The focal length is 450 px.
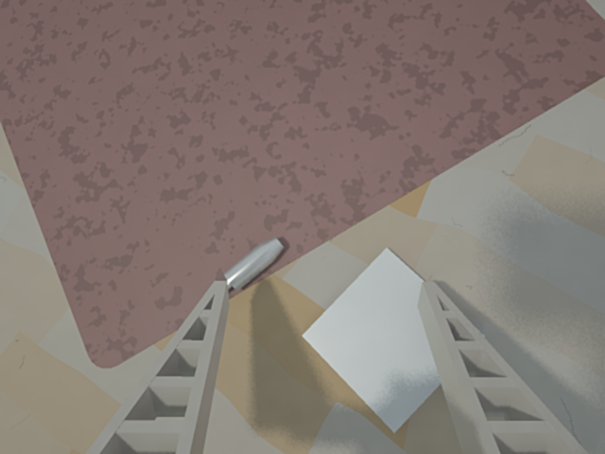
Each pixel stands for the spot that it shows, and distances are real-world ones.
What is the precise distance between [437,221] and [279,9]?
12.5 cm

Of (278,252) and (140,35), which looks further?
(140,35)

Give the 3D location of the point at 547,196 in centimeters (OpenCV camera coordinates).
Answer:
(9.4, -1.2, 17.2)

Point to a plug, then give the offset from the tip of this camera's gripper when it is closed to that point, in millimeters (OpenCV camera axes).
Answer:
(253, 263), offset (-27, -9, 16)

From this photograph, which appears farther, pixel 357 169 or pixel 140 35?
pixel 140 35

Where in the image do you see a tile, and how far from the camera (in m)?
(380,340), 0.168 m

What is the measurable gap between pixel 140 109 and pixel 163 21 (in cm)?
4.8

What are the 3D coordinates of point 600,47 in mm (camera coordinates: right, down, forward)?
(120, -72, 181)

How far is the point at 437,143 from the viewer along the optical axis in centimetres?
18.4

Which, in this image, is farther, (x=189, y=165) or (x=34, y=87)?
(x=34, y=87)

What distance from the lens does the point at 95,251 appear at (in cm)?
20.1

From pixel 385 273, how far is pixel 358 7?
0.12m

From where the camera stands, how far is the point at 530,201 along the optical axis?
0.566 ft

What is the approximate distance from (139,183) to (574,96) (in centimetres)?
18.7

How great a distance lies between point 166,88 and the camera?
0.704ft

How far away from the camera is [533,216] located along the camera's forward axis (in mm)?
171

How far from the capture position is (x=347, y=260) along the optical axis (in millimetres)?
180

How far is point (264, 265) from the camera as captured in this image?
0.18 meters

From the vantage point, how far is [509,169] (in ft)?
0.58
